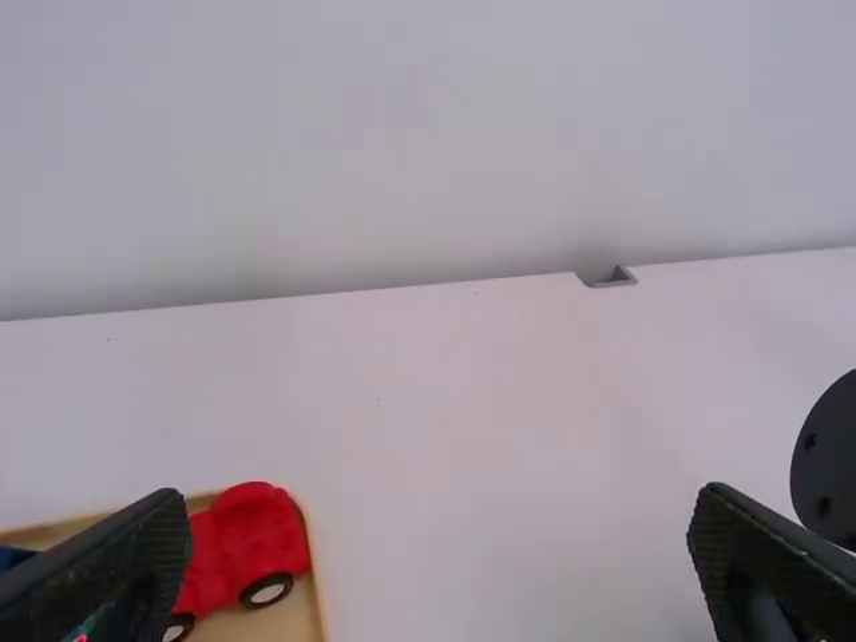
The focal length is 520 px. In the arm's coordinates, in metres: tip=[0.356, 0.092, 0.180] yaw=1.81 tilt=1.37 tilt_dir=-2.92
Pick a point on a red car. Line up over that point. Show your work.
Red car: at (248, 542)
Spot straight below the gripper: below the image
Gap right in the image ≈ -0.086 m
Gap up in the image ≈ 0.092 m
Image right, in the arm's axes = (cos(yaw), sin(yaw)) = (cos(1.81), sin(1.81)) = (-0.237, 0.972)
Image up, in the arm's axes = (-sin(yaw), cos(yaw)) = (-0.972, -0.237)
Move = gap right * image right + gap up * image up = -0.086 * (-0.237, 0.972) + 0.092 * (-0.972, -0.237) = (-0.069, -0.105) m
Target = tip + move = (0.356, 0.092) + (-0.069, -0.105) = (0.287, -0.013) m
Length of the move = sqrt((-0.069)^2 + (-0.105)^2) = 0.126 m
Lined up already (within 0.02 m)? 0.126 >= 0.02, so no
